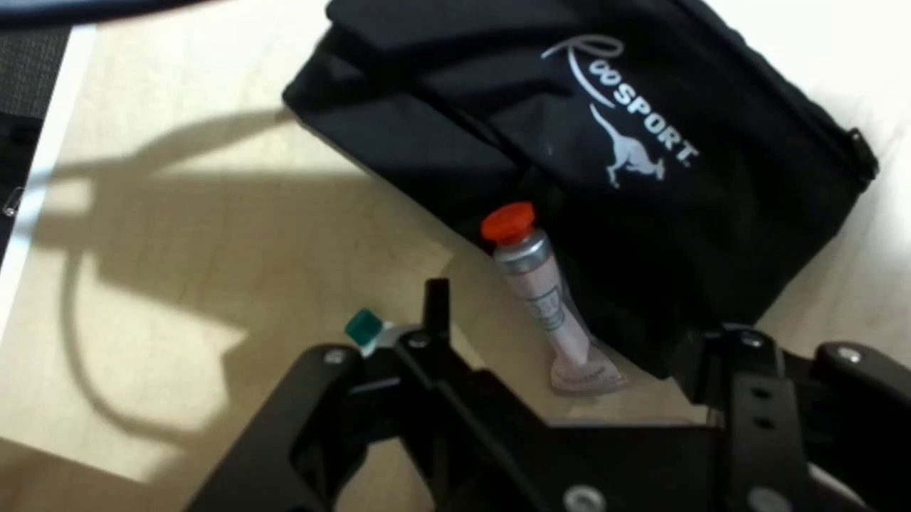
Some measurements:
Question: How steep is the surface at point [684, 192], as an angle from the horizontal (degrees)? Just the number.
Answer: 6

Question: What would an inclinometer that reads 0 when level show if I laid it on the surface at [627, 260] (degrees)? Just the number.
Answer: 21

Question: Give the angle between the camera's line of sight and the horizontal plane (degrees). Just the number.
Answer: 79

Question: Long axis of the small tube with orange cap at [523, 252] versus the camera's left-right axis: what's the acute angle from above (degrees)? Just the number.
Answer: 60

